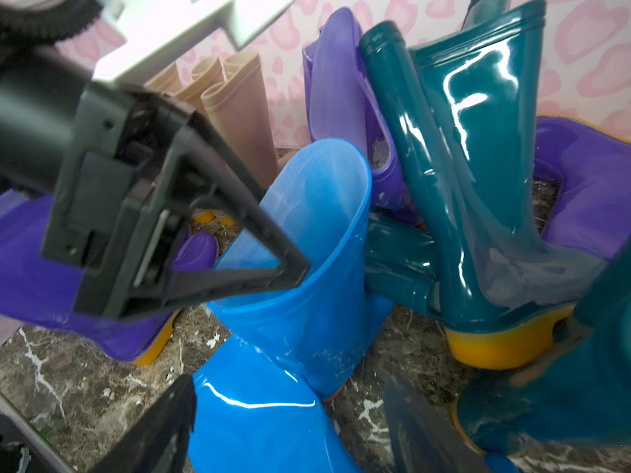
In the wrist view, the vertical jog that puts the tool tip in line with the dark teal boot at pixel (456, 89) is 9 centimetres up.
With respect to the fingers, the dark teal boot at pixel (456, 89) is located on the right.
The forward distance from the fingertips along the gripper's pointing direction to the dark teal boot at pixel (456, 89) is 22 centimetres.
